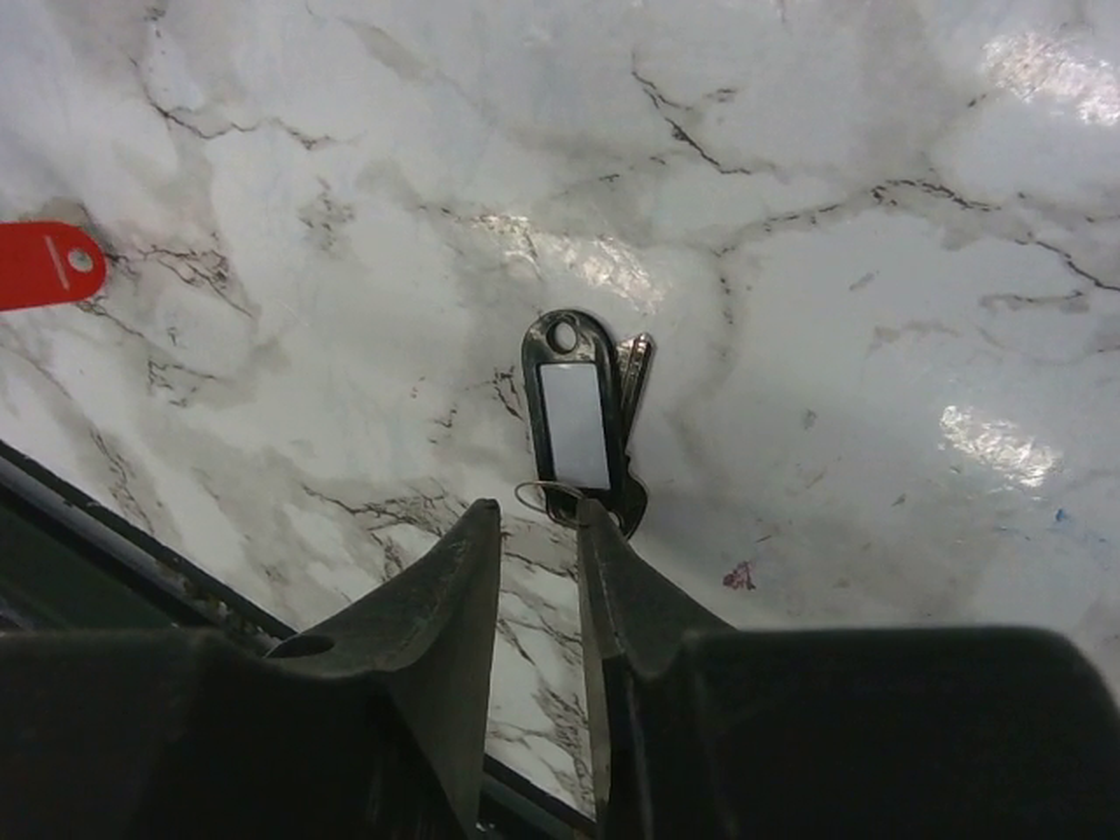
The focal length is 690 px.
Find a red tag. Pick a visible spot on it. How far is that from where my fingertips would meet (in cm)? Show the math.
Where the fingertips would meet: pixel (536, 514), depth ≈ 14.9 cm
Red tag: pixel (53, 263), depth ≈ 18.3 cm
Ahead = object depth - fingertip depth = 18.3 - 14.9 = 3.4 cm
Right of the fingertips ≈ -13.2 cm
Down from the fingertips ≈ -6.3 cm
Total distance = √(ahead² + right² + down²) = √(3.4² + (-13.2)² + (-6.3)²) = 15.0 cm
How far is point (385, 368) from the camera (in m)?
0.175
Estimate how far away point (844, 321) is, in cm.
13.1
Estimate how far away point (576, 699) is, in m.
0.196
